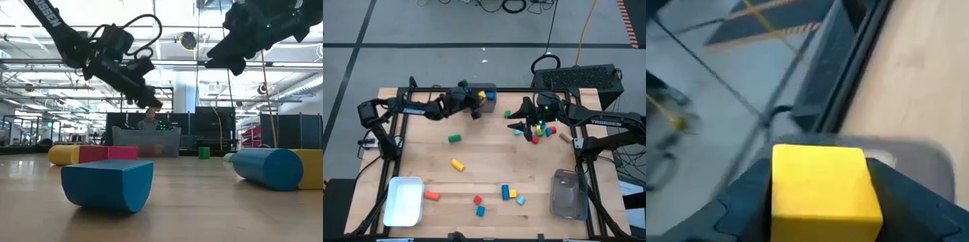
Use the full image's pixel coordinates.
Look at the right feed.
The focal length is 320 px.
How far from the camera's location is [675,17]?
13.743 ft

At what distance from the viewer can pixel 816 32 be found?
2.298 metres

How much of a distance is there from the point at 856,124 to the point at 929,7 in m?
0.191

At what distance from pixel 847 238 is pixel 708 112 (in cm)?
235.0

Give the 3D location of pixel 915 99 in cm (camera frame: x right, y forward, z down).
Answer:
(10.4, 31.4, -2.1)

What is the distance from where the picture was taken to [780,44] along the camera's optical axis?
2467mm

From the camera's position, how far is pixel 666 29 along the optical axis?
4.079m

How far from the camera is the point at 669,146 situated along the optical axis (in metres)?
2.256

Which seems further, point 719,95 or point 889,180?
point 719,95

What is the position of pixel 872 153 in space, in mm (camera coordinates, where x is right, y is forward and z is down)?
(41, 202, 20)

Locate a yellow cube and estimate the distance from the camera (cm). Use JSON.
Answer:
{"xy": [822, 200], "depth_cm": 8.6}

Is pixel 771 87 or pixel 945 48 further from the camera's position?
pixel 771 87

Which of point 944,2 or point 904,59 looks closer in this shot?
point 904,59

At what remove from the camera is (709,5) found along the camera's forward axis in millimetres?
3844

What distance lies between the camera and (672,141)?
228.1 cm

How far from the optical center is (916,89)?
32.1cm

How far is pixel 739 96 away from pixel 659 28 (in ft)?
8.897

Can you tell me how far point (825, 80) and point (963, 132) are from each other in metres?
0.620
